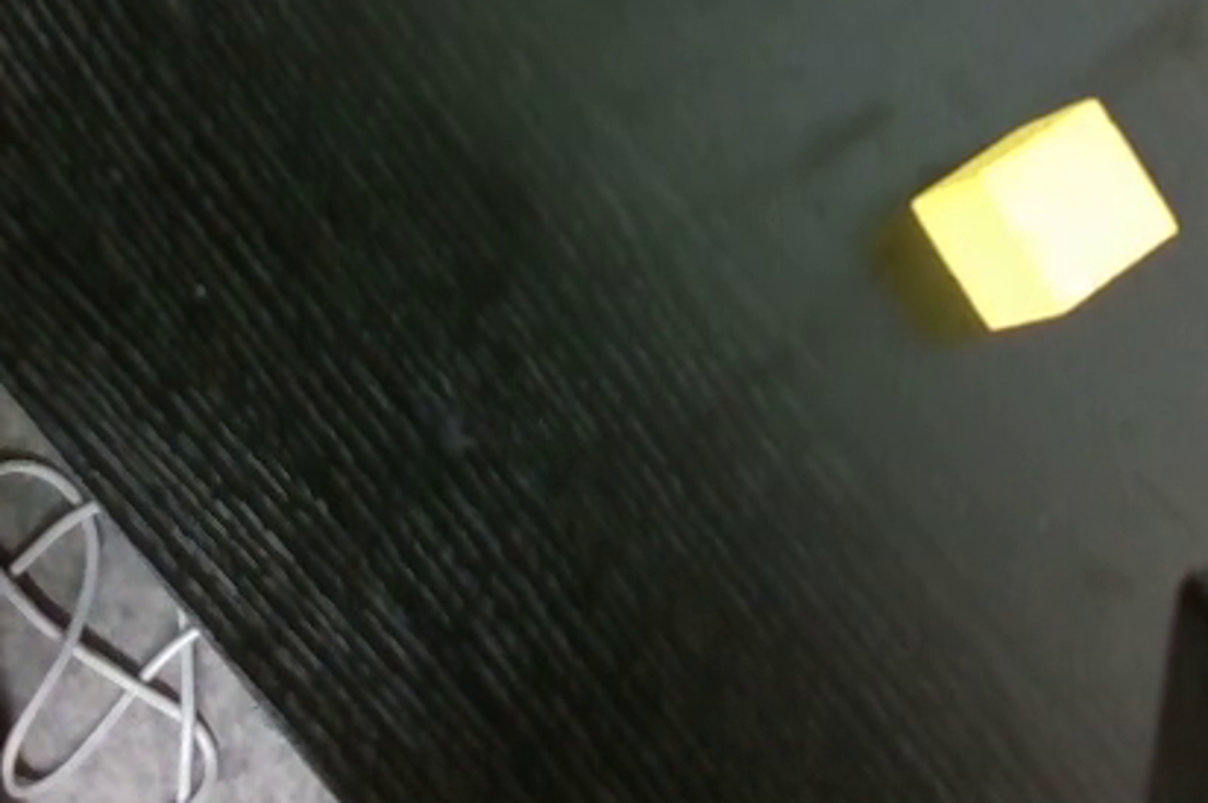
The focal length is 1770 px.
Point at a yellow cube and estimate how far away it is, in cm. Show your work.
Position in the image: (1057, 206)
Endpoints: (955, 279), (1136, 159)
Span in the image = √((1136 − 955)² + (279 − 159)²) = 217 px
Real span ≈ 4.8 cm
Distance = focal length × real span ÷ span in the image = 1770 × 4.8 ÷ 217 = 39.2 cm
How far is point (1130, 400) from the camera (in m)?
0.424
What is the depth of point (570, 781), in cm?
37.2
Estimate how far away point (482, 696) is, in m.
0.369
